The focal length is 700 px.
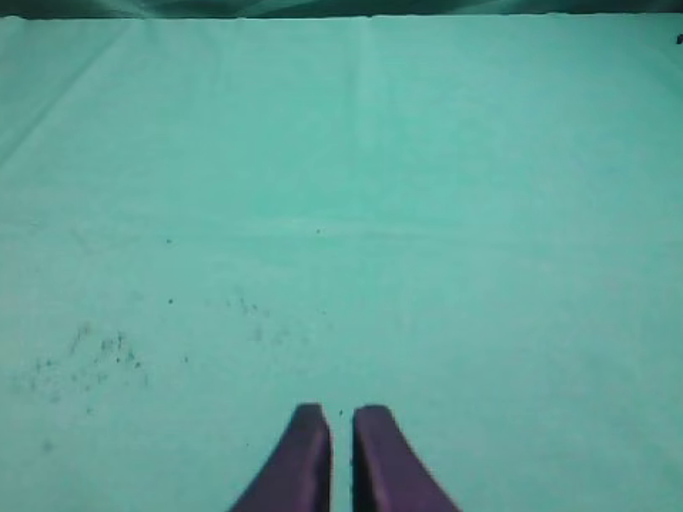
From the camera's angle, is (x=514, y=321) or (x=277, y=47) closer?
(x=514, y=321)

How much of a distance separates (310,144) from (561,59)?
244 millimetres

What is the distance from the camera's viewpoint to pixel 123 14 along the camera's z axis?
735mm

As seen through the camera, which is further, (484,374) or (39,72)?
(39,72)

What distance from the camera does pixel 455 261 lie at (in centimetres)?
37.9

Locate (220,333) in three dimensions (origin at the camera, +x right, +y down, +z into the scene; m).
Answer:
(-0.059, 0.038, 0.342)

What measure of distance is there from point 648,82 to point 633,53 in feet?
0.181

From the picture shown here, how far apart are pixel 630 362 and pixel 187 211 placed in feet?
0.855

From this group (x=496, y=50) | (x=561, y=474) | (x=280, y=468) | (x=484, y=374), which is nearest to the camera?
(x=280, y=468)

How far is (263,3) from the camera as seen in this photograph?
2.346 ft

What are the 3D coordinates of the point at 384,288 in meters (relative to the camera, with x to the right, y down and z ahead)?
(0.022, 0.017, 0.363)

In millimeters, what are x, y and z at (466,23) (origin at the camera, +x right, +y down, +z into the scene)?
(118, -219, 659)

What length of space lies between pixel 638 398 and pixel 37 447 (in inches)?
9.93

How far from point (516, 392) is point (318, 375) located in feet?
0.286

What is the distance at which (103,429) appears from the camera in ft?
0.977

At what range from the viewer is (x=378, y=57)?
0.604 metres

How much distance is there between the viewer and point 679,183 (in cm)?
43.3

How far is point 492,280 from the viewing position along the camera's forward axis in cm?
36.5

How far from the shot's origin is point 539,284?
36.1cm

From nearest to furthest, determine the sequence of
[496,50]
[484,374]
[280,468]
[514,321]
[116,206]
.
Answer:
[280,468] < [484,374] < [514,321] < [116,206] < [496,50]

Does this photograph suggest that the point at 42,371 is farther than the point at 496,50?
No

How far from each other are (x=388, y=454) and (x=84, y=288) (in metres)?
0.311

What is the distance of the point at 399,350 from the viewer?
32.7 cm
